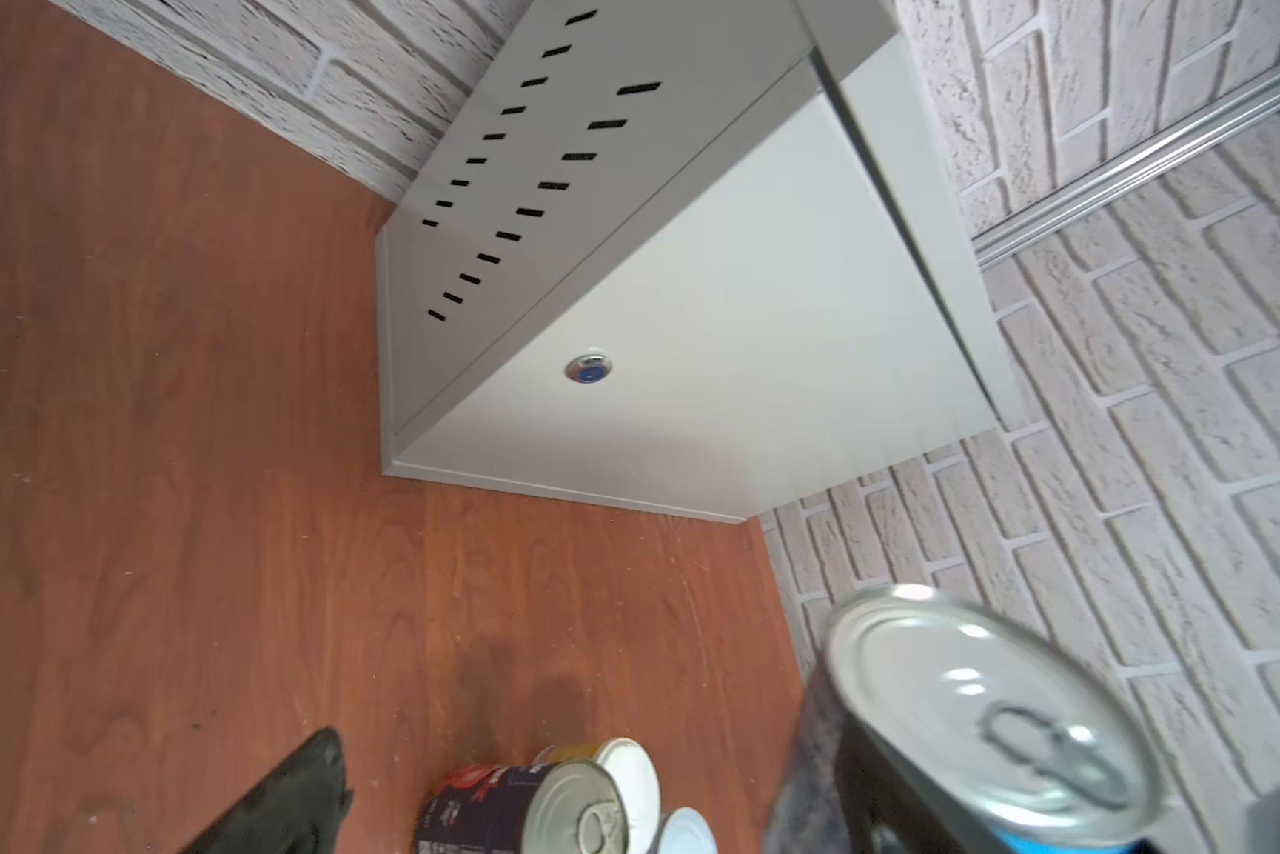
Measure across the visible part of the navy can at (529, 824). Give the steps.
Actual span ~ 12.3 cm
Edges: (416, 824), (625, 824)
Apparent span = 625 - 416 = 209 px
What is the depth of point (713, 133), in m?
0.195
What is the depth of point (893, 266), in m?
0.256
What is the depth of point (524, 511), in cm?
45.0
